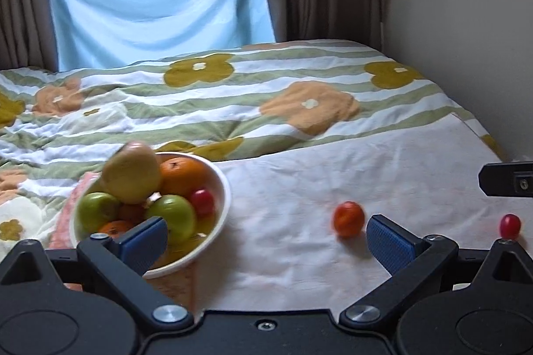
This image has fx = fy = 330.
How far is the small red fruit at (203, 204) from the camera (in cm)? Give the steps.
Actual size: about 3.1 cm
Edge pixels: (196, 190), (209, 214)
Size in pixels = sqrt((209 - 196)^2 + (214 - 190)^2) = 27 px
Depth = focal length * actual size / size in pixels = 330 * 3.1 / 27 = 37.9 cm
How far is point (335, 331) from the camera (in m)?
0.06
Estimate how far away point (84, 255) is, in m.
0.08
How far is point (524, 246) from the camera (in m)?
0.29
